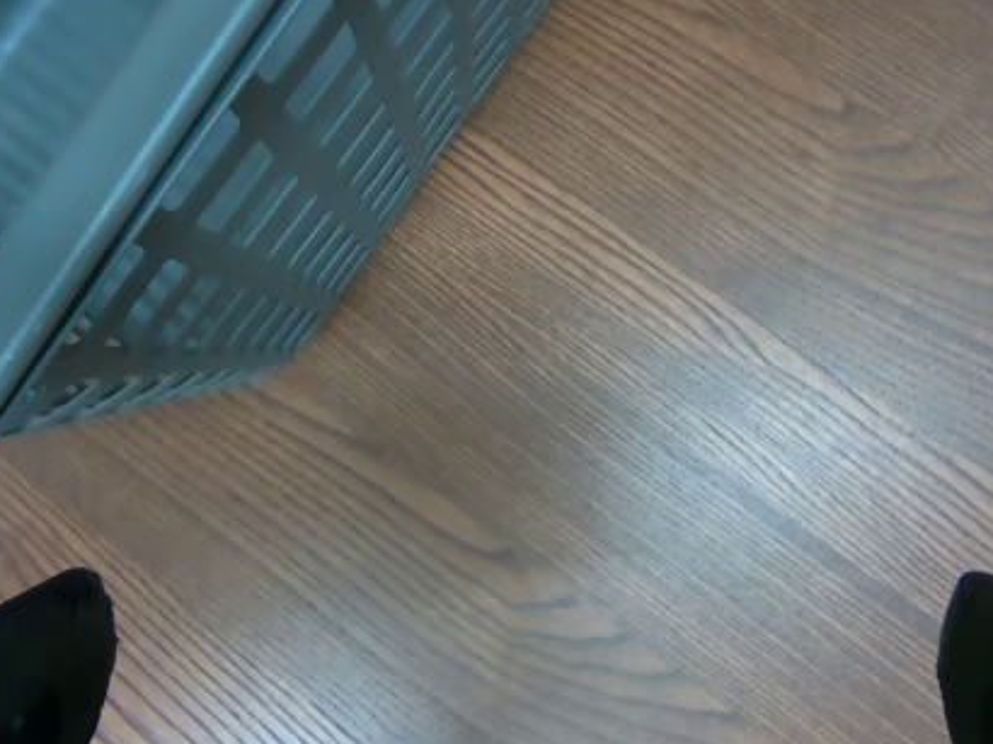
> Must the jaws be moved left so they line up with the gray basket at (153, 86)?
yes
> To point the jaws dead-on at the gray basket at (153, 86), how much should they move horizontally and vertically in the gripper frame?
left 6.4 centimetres / up 5.1 centimetres
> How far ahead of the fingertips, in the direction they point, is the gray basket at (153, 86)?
7.4 centimetres
